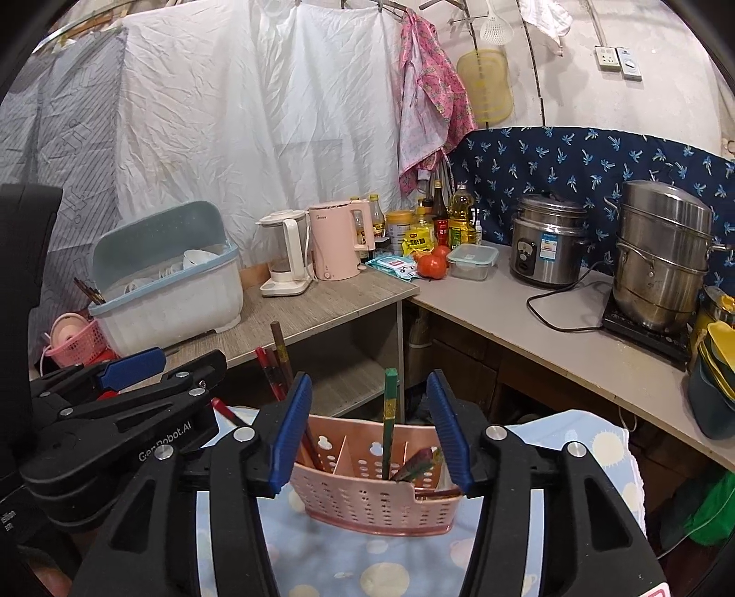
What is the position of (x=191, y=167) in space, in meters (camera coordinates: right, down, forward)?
(-0.519, -0.411, 0.635)

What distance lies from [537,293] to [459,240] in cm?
37.3

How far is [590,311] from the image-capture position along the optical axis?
60.5 cm

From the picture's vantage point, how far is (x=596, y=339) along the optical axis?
49.8cm

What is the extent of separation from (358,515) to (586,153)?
1129 millimetres

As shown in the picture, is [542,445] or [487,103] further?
[487,103]

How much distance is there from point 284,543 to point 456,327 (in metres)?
0.734

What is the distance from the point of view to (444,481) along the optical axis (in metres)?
0.240

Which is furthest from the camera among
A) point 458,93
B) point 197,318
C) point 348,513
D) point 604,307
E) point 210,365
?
point 458,93

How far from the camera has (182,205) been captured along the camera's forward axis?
0.564 m

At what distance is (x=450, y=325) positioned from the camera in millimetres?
860

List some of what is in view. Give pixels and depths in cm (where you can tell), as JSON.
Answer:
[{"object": "steel steamer pot", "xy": [661, 257]}, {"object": "counter", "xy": [505, 317], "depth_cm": 63.4}, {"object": "clear kettle", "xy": [285, 257]}, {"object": "rice cooker", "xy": [546, 248], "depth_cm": 68.0}, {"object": "pink kettle", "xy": [335, 243], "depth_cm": 81.5}, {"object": "green chopstick", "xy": [390, 422], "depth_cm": 18.1}]

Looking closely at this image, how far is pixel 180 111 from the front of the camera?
0.533 metres

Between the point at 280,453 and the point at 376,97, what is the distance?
1.195m

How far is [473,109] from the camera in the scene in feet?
3.326

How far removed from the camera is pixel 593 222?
74.8 cm

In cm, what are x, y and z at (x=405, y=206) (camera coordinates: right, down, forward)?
(15.5, -43.9, 116.6)

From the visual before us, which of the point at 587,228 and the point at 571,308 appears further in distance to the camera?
the point at 587,228
